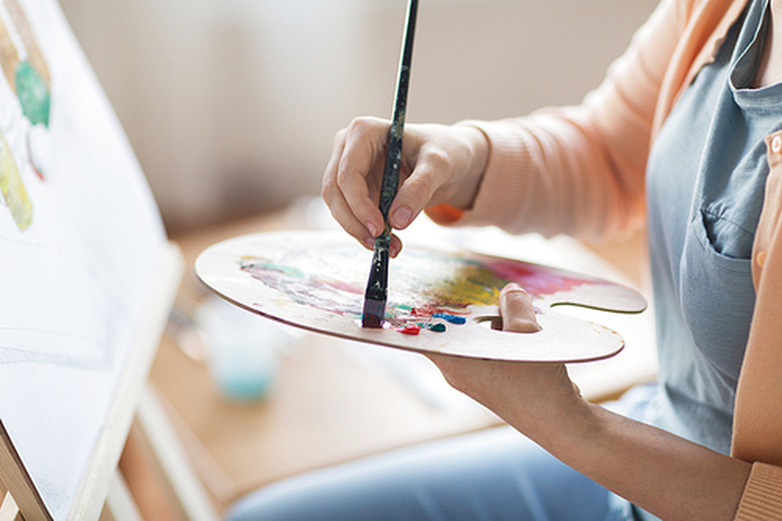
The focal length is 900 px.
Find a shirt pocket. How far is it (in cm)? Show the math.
Position in the image: (717, 291)
Opposite edges: (706, 211), (729, 376)
Apparent size = √((729 − 706)² + (376 − 211)²) = 167 px
True size ≈ 12.9 cm
Distance = focal length × true size ÷ apparent size = 900 × 12.9 ÷ 167 = 69.5 cm
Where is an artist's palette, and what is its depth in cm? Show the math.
Position in the image: (412, 294)
Opposite edges: (196, 266), (640, 310)
Apparent size = √((640 − 196)² + (310 − 266)²) = 446 px
True size ≈ 34.8 cm
Distance = focal length × true size ÷ apparent size = 900 × 34.8 ÷ 446 = 70.2 cm
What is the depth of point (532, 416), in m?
0.67
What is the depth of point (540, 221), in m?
0.94
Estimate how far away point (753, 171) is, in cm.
68.9
